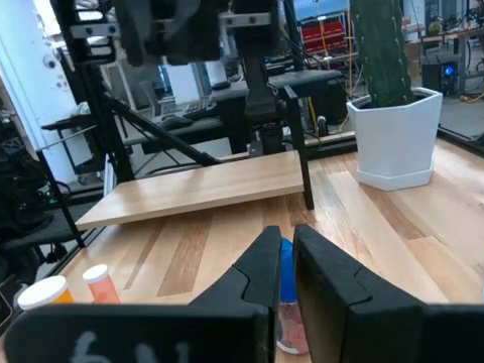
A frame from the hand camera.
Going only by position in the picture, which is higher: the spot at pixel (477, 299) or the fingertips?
The fingertips
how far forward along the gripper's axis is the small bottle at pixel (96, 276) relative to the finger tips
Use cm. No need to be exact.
~21 centimetres
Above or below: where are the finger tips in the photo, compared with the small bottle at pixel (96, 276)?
Above
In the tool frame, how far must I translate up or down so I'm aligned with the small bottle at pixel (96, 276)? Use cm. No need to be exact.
Down 17 centimetres
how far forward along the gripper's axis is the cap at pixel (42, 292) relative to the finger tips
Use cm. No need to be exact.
~19 centimetres
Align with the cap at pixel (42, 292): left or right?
Left
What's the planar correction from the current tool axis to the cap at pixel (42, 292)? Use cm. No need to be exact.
Left 24 centimetres / down 18 centimetres
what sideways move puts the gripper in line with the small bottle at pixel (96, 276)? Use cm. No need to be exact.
Left 19 centimetres
